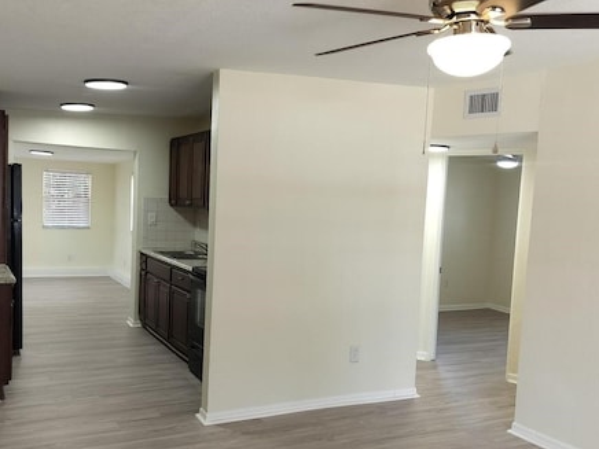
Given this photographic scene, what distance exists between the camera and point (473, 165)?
28.1 feet

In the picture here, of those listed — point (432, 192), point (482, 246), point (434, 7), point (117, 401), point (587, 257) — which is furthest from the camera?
point (482, 246)

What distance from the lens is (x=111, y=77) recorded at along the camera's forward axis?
426cm

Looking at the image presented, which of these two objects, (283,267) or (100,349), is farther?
(100,349)

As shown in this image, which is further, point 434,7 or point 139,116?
point 139,116

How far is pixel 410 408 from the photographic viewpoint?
14.7 ft

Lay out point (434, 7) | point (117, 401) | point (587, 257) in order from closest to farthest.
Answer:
1. point (434, 7)
2. point (587, 257)
3. point (117, 401)

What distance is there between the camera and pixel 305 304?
14.0ft

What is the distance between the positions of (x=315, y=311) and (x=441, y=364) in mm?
2080

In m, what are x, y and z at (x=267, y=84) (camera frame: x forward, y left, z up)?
(4.06, 0.22, 0.93)

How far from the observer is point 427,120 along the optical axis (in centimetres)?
457

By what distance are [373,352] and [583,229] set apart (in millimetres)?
1744

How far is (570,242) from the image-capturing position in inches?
145

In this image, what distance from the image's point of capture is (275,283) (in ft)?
13.7

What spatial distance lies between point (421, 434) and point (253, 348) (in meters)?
1.27

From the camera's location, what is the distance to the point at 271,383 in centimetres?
420

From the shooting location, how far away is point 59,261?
10.7 m

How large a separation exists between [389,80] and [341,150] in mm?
580

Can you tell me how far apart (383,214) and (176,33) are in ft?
6.88

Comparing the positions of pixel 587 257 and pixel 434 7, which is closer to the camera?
pixel 434 7

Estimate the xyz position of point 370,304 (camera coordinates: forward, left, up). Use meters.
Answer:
(4.51, -0.53, -0.60)

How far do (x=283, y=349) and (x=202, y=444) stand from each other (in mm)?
878

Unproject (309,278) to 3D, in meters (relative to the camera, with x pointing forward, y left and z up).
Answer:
(4.28, -0.07, -0.38)
